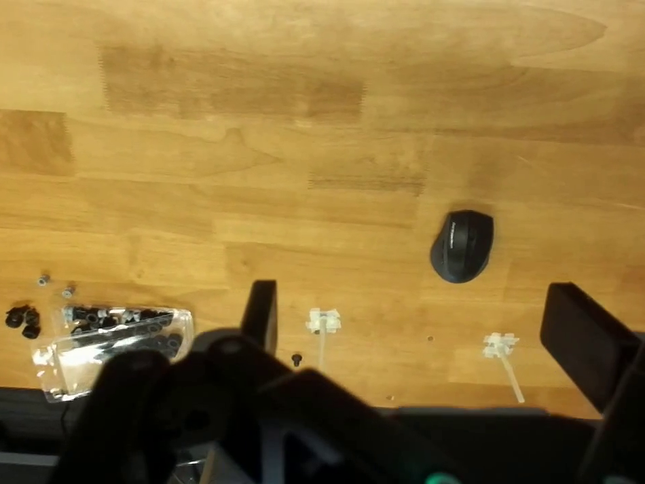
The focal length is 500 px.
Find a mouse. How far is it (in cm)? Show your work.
Pixel: (464, 242)
Edges: (447, 280), (480, 212)
Span in pixels = √((480 − 447)² + (280 − 212)²) = 76 px
Real span ≈ 9.3 cm
Depth = focal length × real span / span in pixels = 500 × 9.3 / 76 = 61.2 cm
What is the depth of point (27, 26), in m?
0.496
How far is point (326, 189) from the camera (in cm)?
58.0
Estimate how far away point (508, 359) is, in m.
0.718
